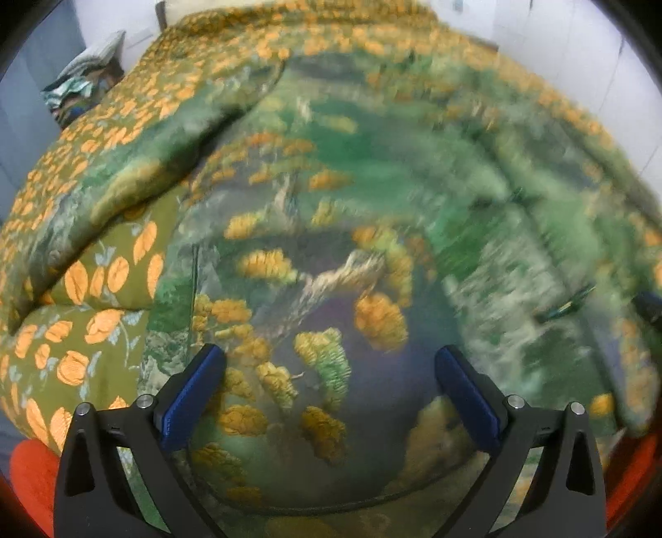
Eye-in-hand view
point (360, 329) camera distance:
13.5 centimetres
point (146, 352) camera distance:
13.3 centimetres
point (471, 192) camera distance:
18.2 centimetres
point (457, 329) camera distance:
13.3 centimetres
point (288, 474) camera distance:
9.9 centimetres
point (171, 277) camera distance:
15.6 centimetres
